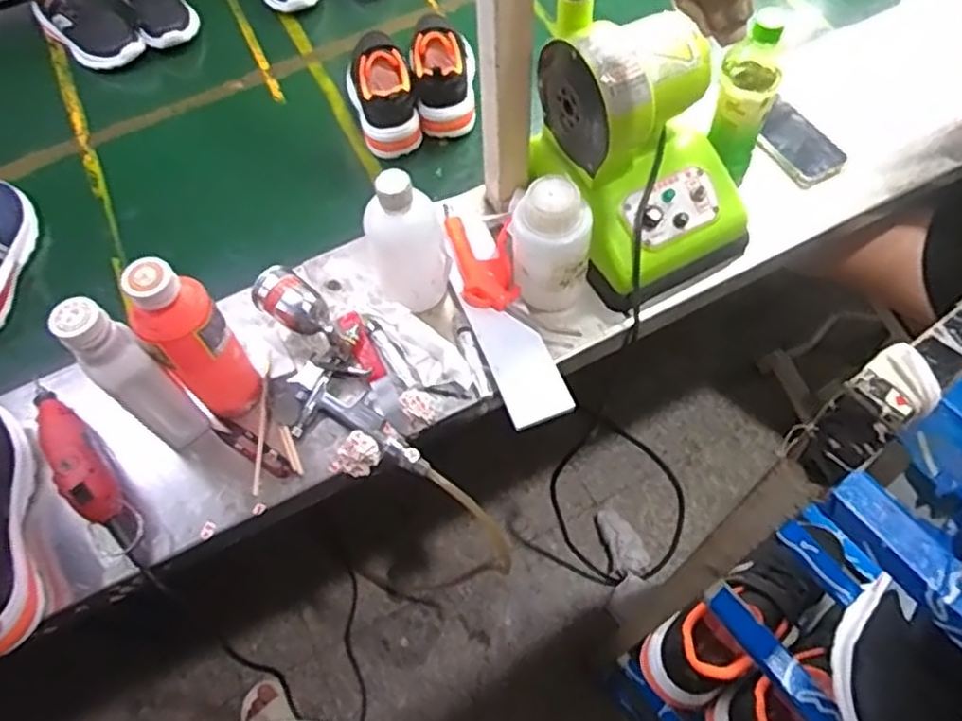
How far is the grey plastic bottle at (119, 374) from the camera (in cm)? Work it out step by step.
Opposite edges: (63, 300), (190, 444)
Real size across the view ≈ 17.6 cm
Size in the image = √((190 - 63)² + (444 - 300)²) = 192 px
Focal length ≈ 700 px
Distance = focal length · real size / size in the image = 700 · 17.6 / 192 = 64.2 cm
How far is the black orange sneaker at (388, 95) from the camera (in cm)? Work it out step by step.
Opposite edges: (365, 33), (398, 158)
Real size across the view ≈ 17.6 cm
Size in the image = √((398 - 365)² + (158 - 33)²) = 129 px
Distance = focal length · real size / size in the image = 700 · 17.6 / 129 = 95.5 cm
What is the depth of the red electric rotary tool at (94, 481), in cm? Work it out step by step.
Opposite edges: (42, 386), (125, 554)
Real size across the view ≈ 18.2 cm
Size in the image = √((125 - 42)² + (554 - 386)²) = 187 px
Distance = focal length · real size / size in the image = 700 · 18.2 / 187 = 68.1 cm
